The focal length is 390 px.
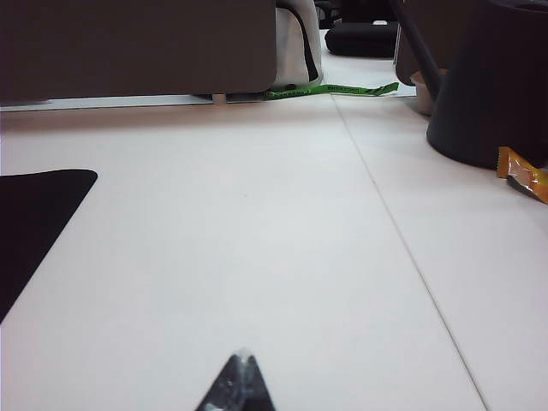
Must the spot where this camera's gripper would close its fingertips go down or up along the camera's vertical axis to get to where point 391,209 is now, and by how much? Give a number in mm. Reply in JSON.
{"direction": "up", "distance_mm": 32}

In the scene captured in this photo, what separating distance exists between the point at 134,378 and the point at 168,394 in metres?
0.026

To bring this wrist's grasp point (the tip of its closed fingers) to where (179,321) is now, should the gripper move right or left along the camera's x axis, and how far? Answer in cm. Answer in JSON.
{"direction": "left", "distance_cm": 6.3}

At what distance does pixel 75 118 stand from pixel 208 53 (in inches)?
9.42

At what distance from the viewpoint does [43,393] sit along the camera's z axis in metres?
0.237

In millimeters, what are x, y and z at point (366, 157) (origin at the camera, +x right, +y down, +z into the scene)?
(112, -60, 497)

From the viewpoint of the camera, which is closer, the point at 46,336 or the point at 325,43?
the point at 46,336

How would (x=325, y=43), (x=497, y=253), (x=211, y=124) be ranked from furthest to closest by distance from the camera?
1. (x=325, y=43)
2. (x=211, y=124)
3. (x=497, y=253)

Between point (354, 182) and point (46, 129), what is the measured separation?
47.5cm

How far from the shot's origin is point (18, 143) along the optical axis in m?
0.558

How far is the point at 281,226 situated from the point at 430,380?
7.28 inches

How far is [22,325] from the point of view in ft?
0.922

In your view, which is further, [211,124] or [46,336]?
[211,124]

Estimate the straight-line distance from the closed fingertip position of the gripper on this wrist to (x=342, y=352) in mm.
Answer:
179

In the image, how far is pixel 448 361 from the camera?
0.250 meters

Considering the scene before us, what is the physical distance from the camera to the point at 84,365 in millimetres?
253

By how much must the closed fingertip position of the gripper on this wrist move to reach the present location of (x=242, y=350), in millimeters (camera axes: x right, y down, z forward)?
(-15, 60, 164)

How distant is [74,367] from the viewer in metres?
0.251

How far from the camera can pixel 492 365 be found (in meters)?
0.247

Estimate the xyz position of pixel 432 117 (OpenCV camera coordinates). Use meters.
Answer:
(0.206, -0.116, 0.524)

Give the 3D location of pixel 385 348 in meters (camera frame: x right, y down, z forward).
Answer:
(0.071, 0.095, 0.259)

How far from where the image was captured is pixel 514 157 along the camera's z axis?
43.3cm

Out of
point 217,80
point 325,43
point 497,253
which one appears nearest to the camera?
point 497,253

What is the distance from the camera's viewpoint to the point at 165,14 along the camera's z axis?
59.3cm

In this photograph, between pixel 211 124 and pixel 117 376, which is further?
pixel 211 124

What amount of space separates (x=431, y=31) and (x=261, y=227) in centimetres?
46.9
